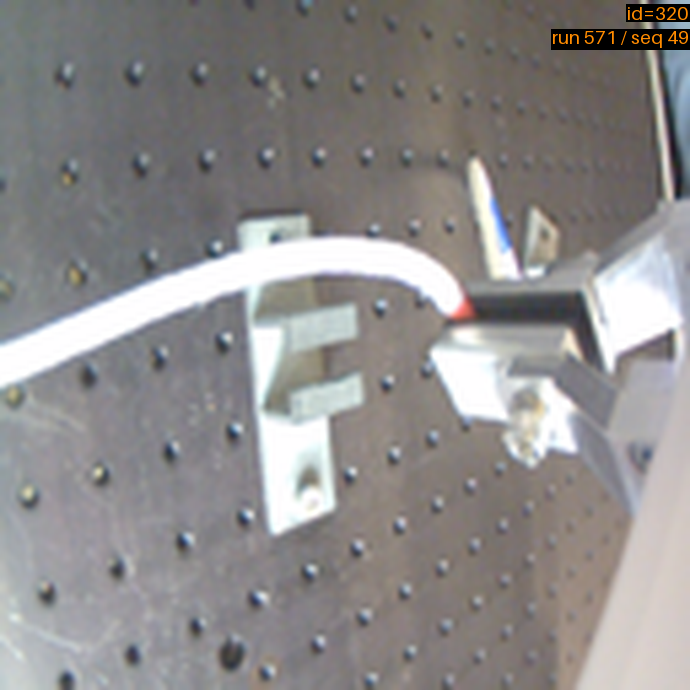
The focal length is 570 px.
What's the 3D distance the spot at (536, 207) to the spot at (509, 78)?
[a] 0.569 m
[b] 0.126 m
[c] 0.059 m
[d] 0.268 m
[c]
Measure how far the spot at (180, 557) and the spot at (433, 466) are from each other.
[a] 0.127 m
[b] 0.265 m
[a]
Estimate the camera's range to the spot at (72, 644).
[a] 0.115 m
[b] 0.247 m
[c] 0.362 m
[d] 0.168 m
[d]
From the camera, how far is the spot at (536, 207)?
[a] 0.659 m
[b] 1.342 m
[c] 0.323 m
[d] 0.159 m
[c]
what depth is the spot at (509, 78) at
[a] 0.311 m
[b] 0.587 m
[a]
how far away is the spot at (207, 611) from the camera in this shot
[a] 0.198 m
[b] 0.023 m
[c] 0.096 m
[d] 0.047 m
[a]
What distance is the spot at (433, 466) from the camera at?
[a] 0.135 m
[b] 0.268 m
[b]
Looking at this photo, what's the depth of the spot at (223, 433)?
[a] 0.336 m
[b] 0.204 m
[b]
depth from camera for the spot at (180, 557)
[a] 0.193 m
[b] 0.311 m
[a]
